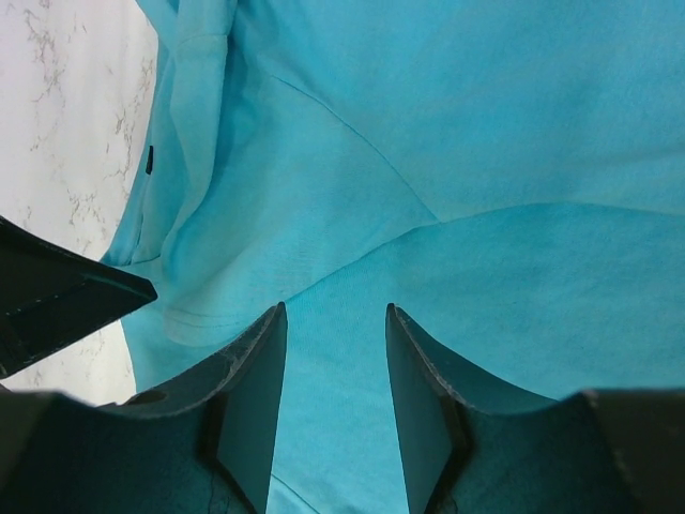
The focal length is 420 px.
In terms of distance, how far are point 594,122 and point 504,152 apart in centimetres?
3.2

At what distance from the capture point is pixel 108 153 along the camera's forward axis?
0.306 metres

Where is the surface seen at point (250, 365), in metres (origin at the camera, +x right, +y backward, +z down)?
(-0.020, -0.093, 0.024)

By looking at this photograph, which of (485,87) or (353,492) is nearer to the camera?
(485,87)

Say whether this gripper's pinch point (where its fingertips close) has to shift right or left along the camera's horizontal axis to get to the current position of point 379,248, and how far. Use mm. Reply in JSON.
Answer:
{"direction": "right", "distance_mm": 20}

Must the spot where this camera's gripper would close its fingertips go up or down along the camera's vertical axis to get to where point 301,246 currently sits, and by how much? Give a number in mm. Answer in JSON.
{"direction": "up", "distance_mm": 26}

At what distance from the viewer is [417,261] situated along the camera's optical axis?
0.629ft

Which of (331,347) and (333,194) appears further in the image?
(331,347)

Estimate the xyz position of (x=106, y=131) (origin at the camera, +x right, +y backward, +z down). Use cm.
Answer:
(-17.2, -30.6, -9.3)

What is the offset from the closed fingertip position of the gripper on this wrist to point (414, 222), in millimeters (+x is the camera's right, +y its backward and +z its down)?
(35, -37, -37)

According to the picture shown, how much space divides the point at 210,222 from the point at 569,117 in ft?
0.639

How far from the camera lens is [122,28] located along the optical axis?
28.6 centimetres

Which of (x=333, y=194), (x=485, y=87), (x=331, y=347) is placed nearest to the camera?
(x=485, y=87)

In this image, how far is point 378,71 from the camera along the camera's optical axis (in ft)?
0.613

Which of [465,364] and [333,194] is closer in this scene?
[465,364]

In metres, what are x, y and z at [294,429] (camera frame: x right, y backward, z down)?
(-0.026, -0.238, 0.098)

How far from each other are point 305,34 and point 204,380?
180 millimetres

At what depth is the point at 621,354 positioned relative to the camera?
0.156m

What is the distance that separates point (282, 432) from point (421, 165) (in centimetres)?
16.9

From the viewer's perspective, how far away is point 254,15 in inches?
8.27

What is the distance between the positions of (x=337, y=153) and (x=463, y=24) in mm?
75

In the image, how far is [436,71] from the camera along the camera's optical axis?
175mm

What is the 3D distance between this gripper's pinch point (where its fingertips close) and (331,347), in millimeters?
76

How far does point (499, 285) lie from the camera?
17.5 centimetres

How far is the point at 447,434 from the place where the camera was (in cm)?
6.5

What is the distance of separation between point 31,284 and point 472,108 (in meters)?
0.217

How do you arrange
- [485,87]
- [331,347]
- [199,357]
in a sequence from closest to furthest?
[485,87], [331,347], [199,357]
